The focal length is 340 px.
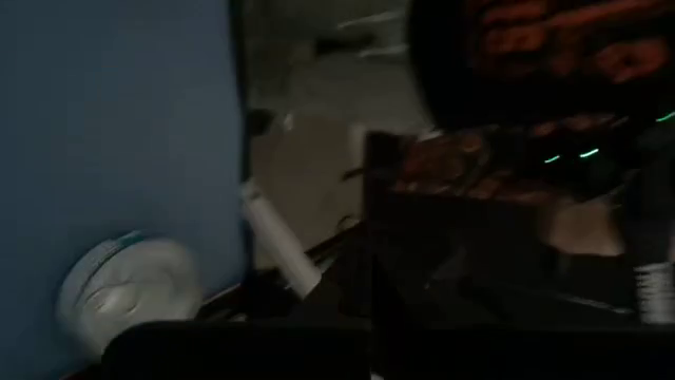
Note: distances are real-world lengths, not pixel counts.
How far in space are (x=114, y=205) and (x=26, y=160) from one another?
6.0 centimetres

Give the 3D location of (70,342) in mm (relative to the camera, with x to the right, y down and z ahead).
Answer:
(-191, 106, 239)

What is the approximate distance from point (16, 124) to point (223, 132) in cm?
15.7

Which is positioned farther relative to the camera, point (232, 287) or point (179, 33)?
point (232, 287)

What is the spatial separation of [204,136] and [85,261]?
5.54 inches

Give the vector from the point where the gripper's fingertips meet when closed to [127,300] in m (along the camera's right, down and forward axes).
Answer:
(-0.161, 0.057, 0.131)

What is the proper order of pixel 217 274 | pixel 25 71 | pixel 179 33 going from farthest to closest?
1. pixel 217 274
2. pixel 179 33
3. pixel 25 71

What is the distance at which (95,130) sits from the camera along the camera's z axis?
23.9 centimetres

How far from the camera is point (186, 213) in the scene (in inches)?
12.25

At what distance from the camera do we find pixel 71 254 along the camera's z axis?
23.4 centimetres

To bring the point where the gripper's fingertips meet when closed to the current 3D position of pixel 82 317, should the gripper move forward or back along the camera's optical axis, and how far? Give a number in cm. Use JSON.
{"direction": "forward", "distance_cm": 10.6}

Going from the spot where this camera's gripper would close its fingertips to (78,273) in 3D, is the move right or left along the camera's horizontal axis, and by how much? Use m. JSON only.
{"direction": "left", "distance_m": 0.184}

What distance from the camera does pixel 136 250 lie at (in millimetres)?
250

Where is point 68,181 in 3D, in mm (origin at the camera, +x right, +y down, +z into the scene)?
(-183, -8, 228)

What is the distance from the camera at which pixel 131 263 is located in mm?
244

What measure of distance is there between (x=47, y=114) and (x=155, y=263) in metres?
0.123

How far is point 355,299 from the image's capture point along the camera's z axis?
0.066 metres

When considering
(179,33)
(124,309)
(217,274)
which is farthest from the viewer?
(217,274)

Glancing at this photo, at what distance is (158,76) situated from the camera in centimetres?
27.4

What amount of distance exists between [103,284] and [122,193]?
70 mm

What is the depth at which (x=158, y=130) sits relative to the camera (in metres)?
0.279

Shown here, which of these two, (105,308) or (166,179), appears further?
(166,179)

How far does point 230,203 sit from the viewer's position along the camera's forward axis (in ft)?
1.160

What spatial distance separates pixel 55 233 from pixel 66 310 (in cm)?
5.1

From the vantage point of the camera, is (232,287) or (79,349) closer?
(79,349)

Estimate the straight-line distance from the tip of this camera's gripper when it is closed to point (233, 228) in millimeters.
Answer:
280

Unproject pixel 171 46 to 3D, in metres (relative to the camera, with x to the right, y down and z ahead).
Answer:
(-0.139, -0.121, 0.280)
